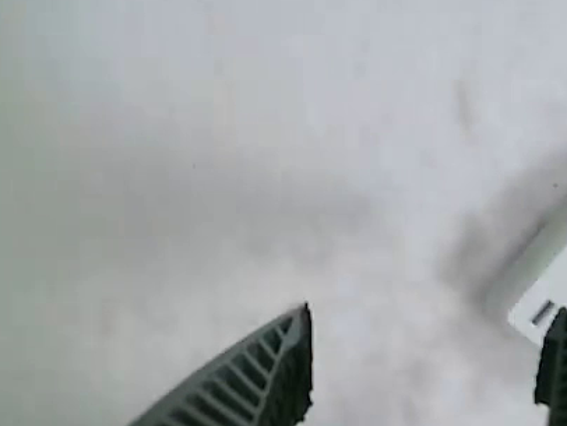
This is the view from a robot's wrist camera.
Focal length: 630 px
> Determine whether the spot at pixel <143, 70> is positioned at a distance of less than 6.6 cm from the camera.
no
> Say which is nearer to the lens: the spot at pixel <416, 99> or the spot at pixel <87, 377>.
the spot at pixel <416, 99>
> From this vantage point, how far off is the spot at pixel <518, 159>? Report lengths in centimetres.
14.6 cm
